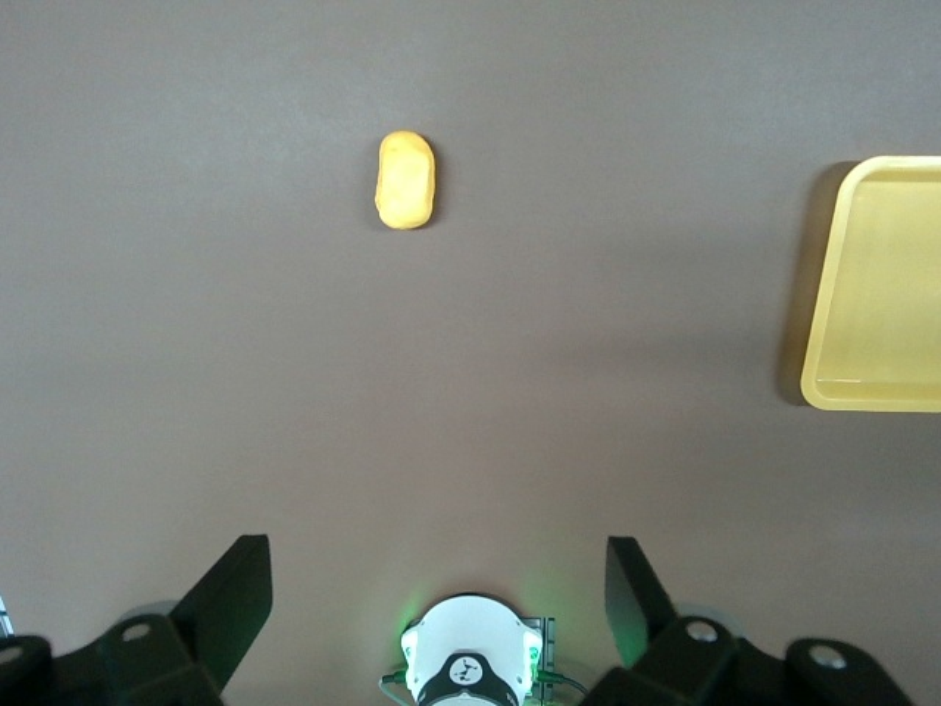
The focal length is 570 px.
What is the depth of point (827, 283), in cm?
57.9
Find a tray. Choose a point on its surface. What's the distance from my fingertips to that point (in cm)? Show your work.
Where the fingertips would meet: at (439, 574), depth ~ 16.4 cm
Tray: at (884, 280), depth ~ 58.8 cm
Ahead = object depth - fingertip depth = 58.8 - 16.4 = 42.4 cm
Right of the fingertips ~ 43.7 cm
Down from the fingertips ~ -14.5 cm
Straight-line distance = sqrt(ahead**2 + right**2 + down**2) = sqrt(42.4**2 + 43.7**2 + (-14.5)**2) = 62.6 cm
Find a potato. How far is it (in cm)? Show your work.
Position in the image: (405, 181)
Opposite edges: (405, 130), (405, 230)
Apparent size = 230 - 130 = 100 px
Real size ~ 9.3 cm
Distance = focal length * real size / apparent size = 570 * 9.3 / 100 = 53.0 cm
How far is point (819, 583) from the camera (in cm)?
69.8
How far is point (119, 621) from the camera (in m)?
0.777
